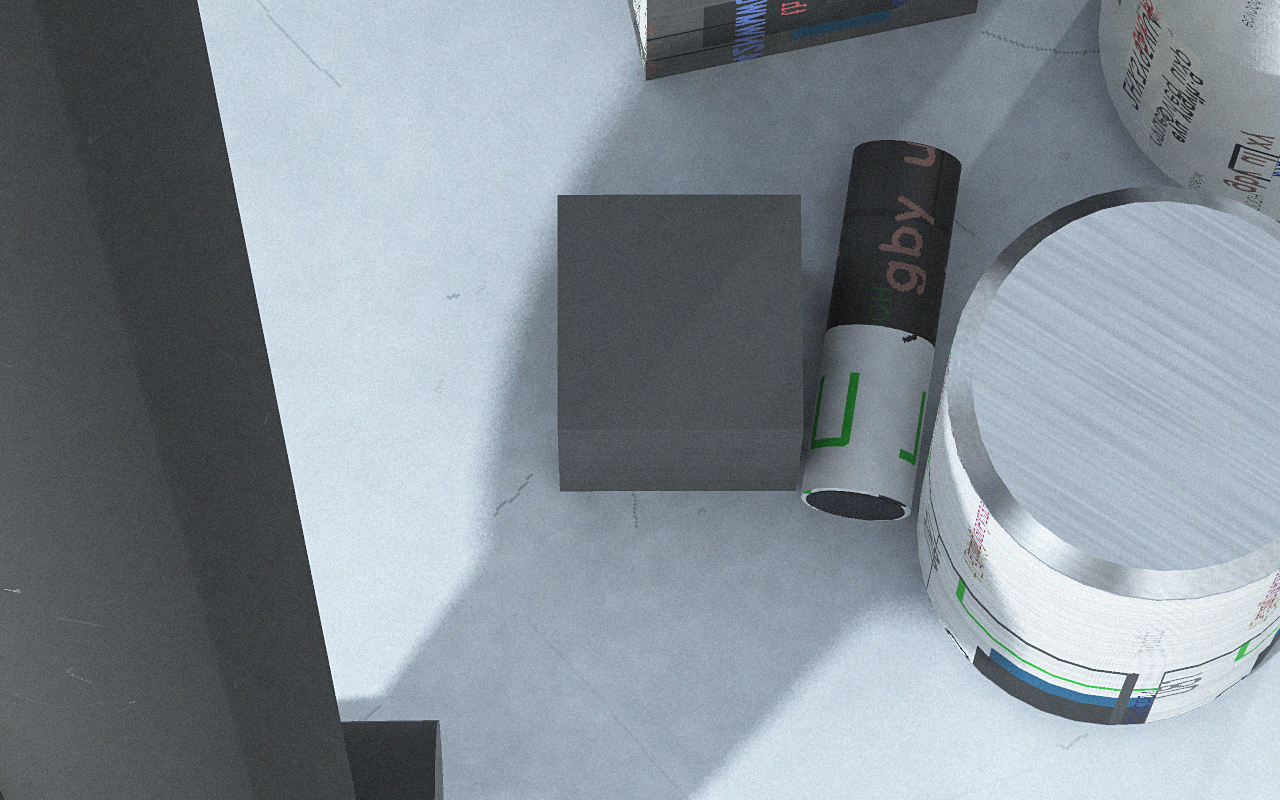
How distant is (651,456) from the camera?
105.2 centimetres

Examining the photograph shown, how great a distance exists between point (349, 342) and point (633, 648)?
0.08 m

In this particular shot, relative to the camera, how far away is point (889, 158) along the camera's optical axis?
1.07 metres

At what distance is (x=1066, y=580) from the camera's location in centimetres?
96.6

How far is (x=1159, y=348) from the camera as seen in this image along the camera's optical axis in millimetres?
970

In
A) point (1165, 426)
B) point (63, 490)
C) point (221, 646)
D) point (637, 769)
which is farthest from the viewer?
point (637, 769)

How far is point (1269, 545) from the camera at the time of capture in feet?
3.15

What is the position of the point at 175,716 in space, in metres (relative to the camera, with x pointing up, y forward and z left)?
(-0.039, 0.689, 0.057)

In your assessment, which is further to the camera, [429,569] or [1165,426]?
[429,569]

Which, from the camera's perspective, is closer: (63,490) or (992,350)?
(63,490)

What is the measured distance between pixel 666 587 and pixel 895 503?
0.156 ft

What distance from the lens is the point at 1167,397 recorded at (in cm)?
96.8

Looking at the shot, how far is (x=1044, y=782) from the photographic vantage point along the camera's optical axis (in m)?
1.06

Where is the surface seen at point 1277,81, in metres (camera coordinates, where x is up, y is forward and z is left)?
(0.057, 1.011, -0.114)

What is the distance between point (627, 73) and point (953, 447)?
0.509ft

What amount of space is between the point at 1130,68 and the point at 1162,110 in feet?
0.04

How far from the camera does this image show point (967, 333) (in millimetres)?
973
